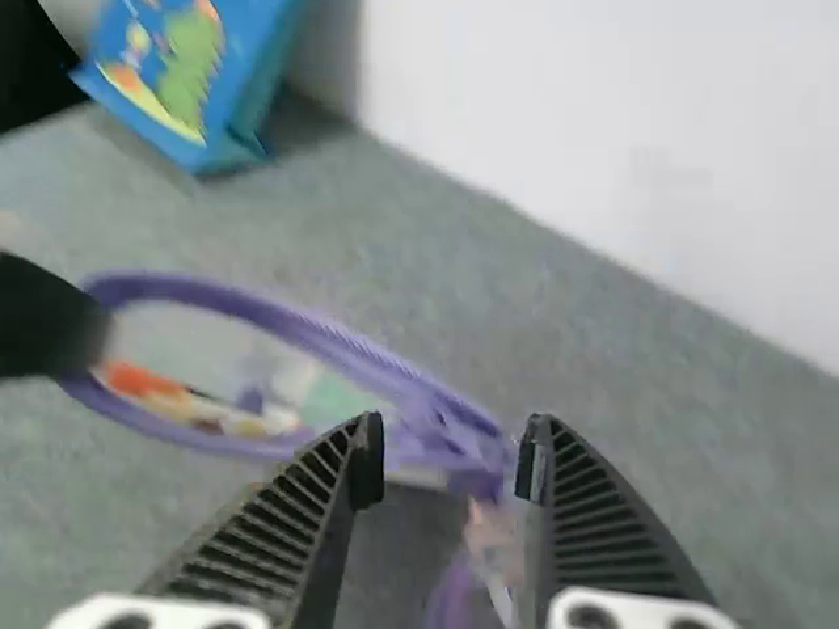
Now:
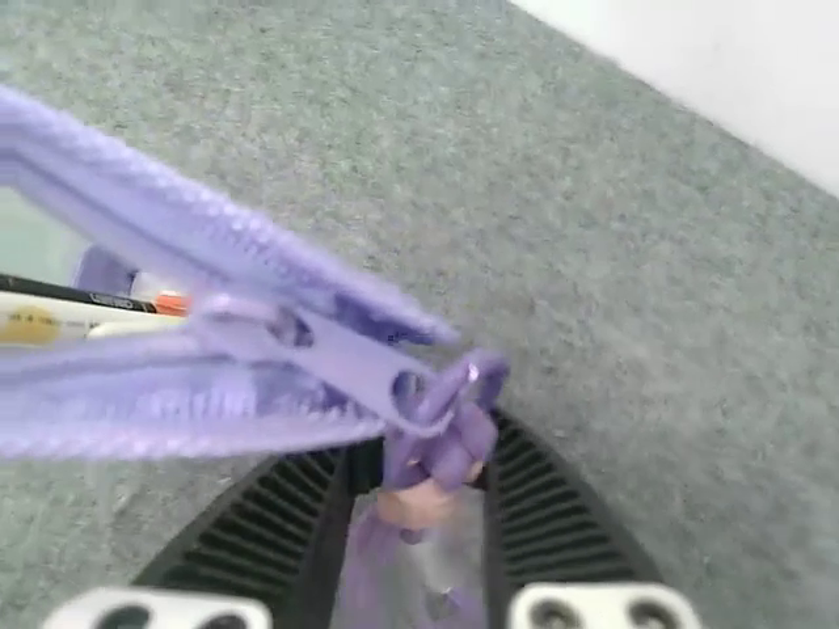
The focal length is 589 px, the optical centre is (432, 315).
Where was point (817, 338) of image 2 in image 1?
[782, 466]
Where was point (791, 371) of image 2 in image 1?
[762, 491]
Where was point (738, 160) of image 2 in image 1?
[708, 328]
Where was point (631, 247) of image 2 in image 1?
[627, 392]
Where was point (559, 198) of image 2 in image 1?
[567, 354]
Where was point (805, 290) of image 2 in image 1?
[770, 427]
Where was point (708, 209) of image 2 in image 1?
[686, 364]
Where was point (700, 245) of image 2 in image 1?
[682, 392]
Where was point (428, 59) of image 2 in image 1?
[466, 255]
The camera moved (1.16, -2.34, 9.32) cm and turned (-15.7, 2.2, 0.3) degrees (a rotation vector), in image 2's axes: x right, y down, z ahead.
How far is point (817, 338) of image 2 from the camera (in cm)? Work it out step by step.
Same point in image 1: (782, 466)
Lens distortion: small
Without the rotation = (782, 466) rotated by (15.7, -2.2, -0.3) degrees = (742, 298)
Shift in x = 742 - 817 = -75 px
Pixels from centre = 742 - 432 = 310 px
Depth = (focal length * move right - pixels from centre * move ahead) / shift = (589 * 1.16 - 310 * 9.32) / (-75) = (683.24 - 2889.2) / (-75) = -2205.96 / (-75) = 29.4 cm
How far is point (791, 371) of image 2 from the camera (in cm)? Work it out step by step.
Same point in image 1: (762, 491)
Lens distortion: small
Without the rotation = (762, 491) rotated by (15.7, -2.2, -0.3) degrees = (721, 321)
Shift in x = 721 - 791 = -70 px
Pixels from centre = 721 - 432 = 289 px
Depth = (focal length * move right - pixels from centre * move ahead) / shift = (589 * 1.16 - 289 * 9.32) / (-70) = (683.24 - 2693.48) / (-70) = -2010.24 / (-70) = 28.7 cm
